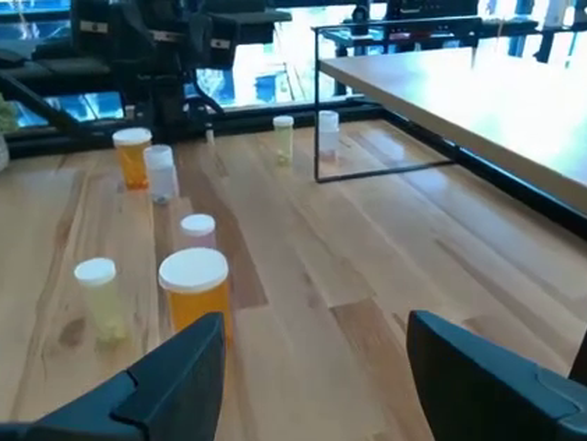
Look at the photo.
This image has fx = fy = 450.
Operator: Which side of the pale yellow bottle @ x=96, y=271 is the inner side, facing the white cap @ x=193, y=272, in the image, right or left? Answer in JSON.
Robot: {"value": "right"}
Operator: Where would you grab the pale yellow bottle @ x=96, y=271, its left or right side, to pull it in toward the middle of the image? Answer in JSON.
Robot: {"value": "right"}
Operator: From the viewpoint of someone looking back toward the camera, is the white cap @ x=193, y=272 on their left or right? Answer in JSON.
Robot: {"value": "right"}
